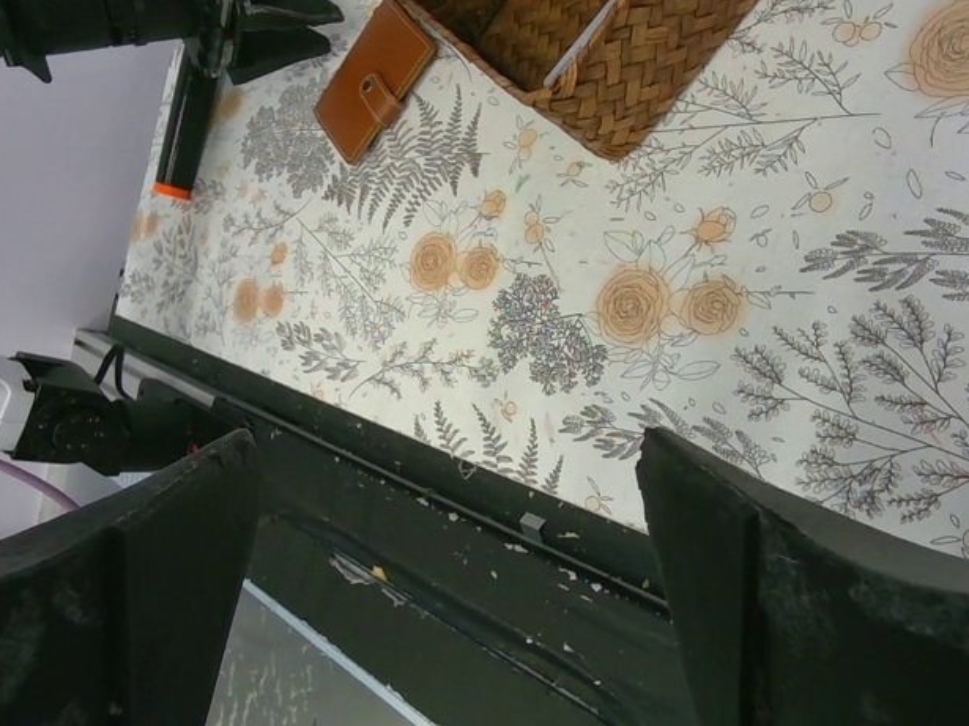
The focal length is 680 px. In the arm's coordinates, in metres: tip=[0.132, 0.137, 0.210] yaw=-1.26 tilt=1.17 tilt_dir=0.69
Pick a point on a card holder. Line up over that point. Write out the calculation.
Card holder: at (374, 77)
Where the gripper would land: (758, 451)
Offset right in the image ≈ -0.234 m
Offset up in the image ≈ 0.263 m
Image right, in the arm's axes = (cos(yaw), sin(yaw)) = (cos(-1.26), sin(-1.26)) = (0.306, -0.952)
Image up, in the arm's axes = (-sin(yaw), cos(yaw)) = (0.952, 0.306)
Move = offset right × image right + offset up × image up = -0.234 × (0.306, -0.952) + 0.263 × (0.952, 0.306) = (0.179, 0.303) m
Target = tip + move = (0.132, 0.137) + (0.179, 0.303) = (0.311, 0.440) m
Length of the move = √(0.179² + 0.303²) = 0.352 m
Lined up before the move (within 0.02 m)? 0.352 ≥ 0.02, so no
